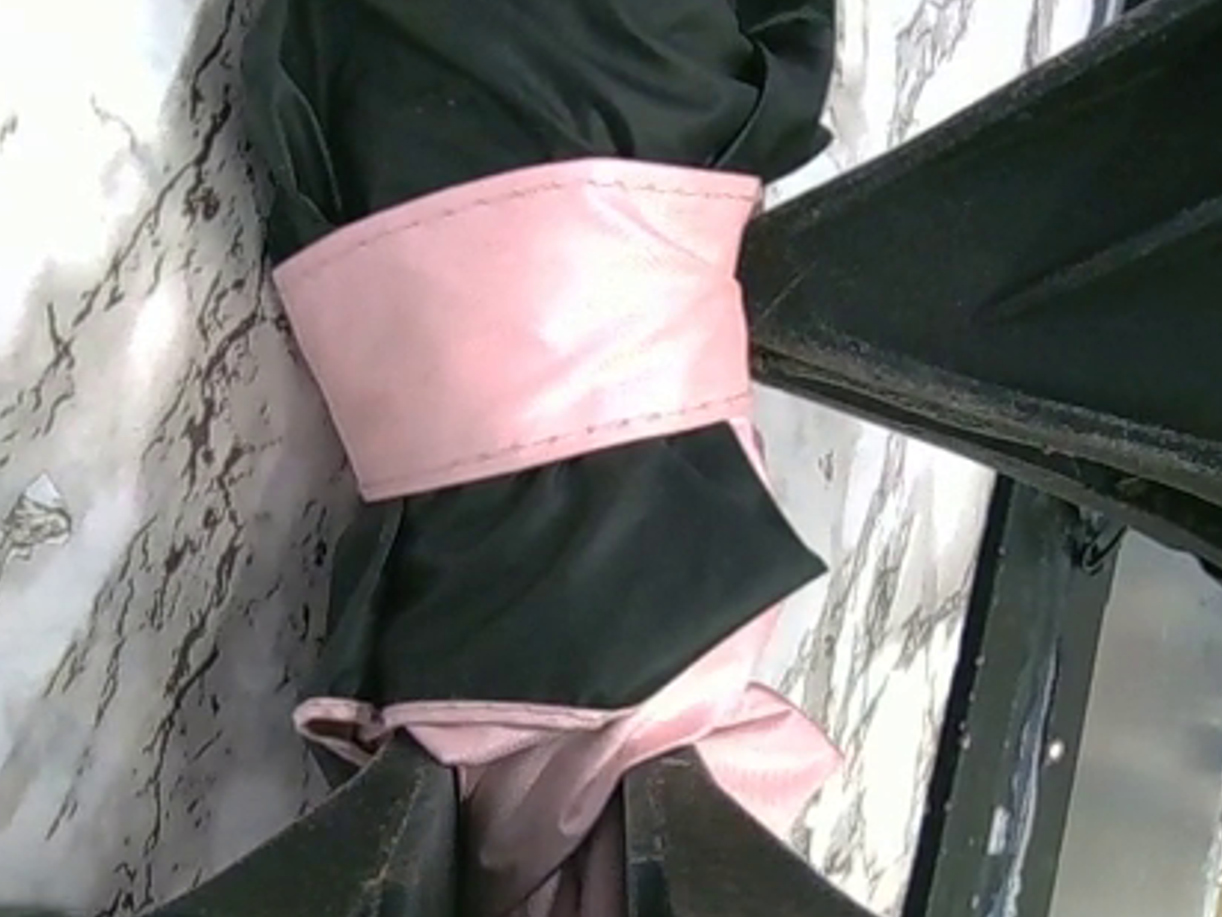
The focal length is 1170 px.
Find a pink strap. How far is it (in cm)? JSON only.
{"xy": [523, 319], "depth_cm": 12.2}
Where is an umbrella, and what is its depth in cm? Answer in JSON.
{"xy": [538, 63], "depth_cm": 12.7}
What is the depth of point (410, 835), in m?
0.094
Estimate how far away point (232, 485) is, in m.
0.140
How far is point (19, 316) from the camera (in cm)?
11.8
